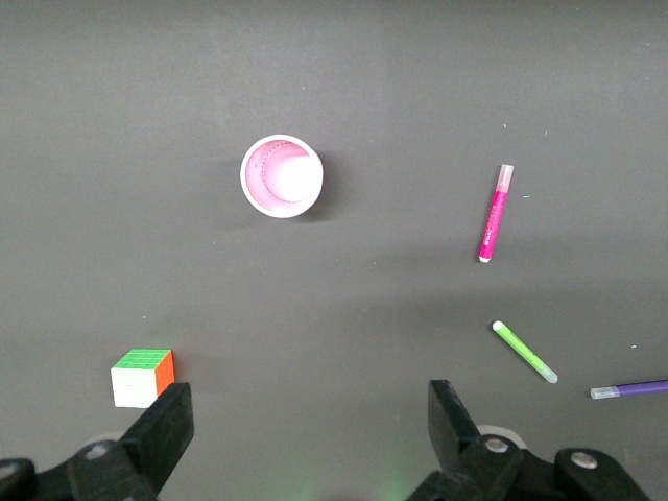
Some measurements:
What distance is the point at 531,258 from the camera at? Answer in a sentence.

The photo places the point at 531,258 at a depth of 0.563 m.

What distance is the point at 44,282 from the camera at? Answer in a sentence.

The photo places the point at 44,282 at a depth of 0.579 m.

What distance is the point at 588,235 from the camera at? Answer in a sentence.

The photo places the point at 588,235 at a depth of 0.555 m.

